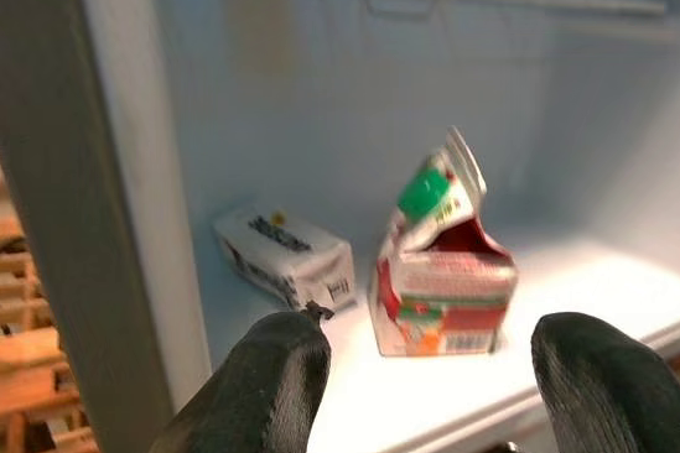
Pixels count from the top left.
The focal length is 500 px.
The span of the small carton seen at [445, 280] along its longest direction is 10.8 cm.
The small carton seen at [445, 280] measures 7.5 cm across.
